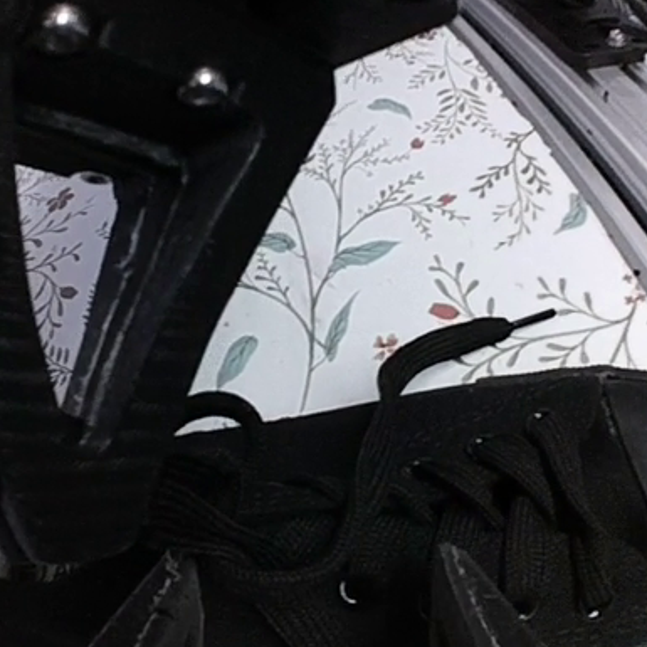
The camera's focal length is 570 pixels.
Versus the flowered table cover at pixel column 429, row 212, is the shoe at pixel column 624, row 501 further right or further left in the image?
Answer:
right
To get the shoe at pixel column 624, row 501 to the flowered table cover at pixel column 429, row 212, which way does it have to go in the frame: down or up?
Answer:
up
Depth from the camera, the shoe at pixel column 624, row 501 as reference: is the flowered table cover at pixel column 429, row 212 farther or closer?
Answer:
farther
